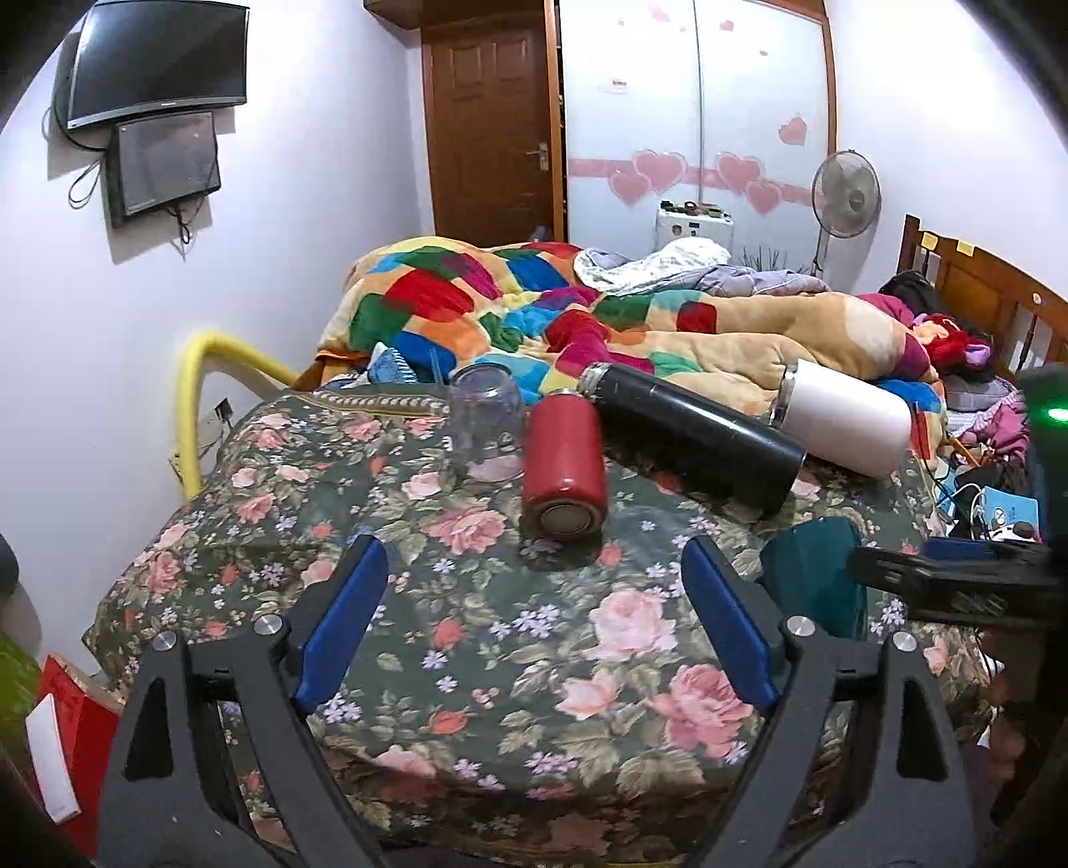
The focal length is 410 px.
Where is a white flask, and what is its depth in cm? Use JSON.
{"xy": [845, 418], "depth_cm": 28.2}
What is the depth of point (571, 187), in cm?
185.4
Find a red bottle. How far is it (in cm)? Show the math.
Location: (565, 461)
Endpoints: (523, 469), (605, 469)
Apparent span = 605 - 523 = 82 px
Actual span ≈ 5.7 cm
Depth = focal length × actual span / apparent span = 410 × 5.7 / 82 = 28.5 cm
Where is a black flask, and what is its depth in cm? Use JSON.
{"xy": [695, 435], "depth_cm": 30.1}
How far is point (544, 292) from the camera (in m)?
0.923
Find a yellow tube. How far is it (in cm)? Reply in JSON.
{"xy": [194, 401], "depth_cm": 89.0}
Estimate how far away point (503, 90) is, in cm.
198.5
